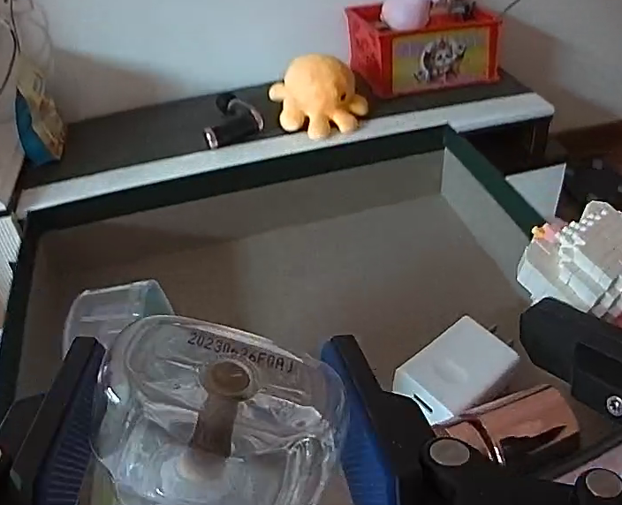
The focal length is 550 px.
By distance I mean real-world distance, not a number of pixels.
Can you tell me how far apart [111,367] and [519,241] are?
0.238 metres

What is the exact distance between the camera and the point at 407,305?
296 millimetres

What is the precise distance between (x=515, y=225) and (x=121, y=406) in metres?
0.241

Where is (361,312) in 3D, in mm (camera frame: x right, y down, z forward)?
(28, 32, 295)

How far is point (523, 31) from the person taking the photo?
137.5 cm

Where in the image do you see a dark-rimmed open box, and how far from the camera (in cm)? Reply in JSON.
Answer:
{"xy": [222, 181], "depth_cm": 32.0}

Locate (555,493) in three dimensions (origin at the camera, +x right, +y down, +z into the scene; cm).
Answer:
(4.0, 3.8, 7.5)

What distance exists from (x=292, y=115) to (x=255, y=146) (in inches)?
4.09

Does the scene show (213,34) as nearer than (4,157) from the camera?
No

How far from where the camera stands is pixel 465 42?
1.124m

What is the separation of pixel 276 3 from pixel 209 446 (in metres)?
1.226

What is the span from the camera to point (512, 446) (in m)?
0.184

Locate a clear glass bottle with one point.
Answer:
(222, 424)

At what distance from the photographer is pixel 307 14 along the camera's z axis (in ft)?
3.919

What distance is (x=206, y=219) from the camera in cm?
32.8

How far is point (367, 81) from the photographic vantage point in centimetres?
121.5

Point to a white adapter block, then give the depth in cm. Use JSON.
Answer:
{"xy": [456, 366], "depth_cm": 23.5}

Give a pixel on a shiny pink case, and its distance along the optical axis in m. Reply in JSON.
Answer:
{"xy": [522, 428], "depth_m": 0.190}

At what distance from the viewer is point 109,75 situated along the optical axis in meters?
1.148

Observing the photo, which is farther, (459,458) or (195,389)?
(195,389)

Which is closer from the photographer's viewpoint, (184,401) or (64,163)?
(184,401)
